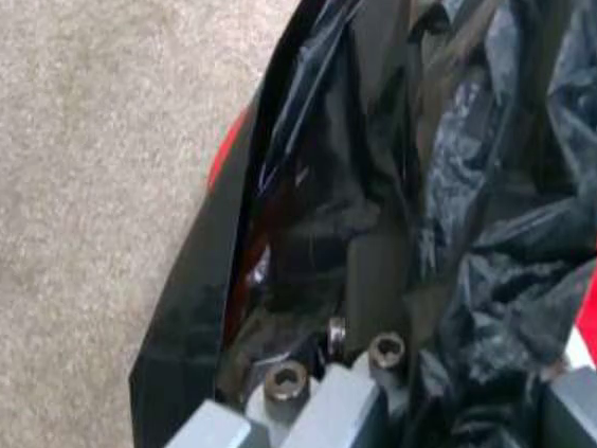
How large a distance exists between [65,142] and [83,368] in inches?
4.23

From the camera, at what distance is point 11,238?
12.86 inches

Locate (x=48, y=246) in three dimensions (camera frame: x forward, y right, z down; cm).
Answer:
(33.3, -14.9, 1.0)

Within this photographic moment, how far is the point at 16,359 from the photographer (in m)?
0.32

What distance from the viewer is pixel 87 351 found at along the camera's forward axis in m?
0.33

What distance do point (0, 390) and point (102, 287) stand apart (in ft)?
0.22

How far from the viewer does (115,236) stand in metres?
0.35

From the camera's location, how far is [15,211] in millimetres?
330

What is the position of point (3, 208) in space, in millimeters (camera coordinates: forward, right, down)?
(328, -172, -7)

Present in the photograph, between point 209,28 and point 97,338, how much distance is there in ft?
0.64

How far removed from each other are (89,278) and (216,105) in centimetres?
13.0

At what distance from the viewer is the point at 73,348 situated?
0.33m

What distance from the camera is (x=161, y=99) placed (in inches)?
15.07

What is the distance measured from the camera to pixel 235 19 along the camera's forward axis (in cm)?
43.3

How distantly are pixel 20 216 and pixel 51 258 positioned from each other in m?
0.03

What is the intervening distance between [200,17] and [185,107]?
0.07 metres

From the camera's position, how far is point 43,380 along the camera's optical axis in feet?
1.05

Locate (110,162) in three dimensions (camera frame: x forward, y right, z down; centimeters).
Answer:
(35.7, -12.2, -3.0)
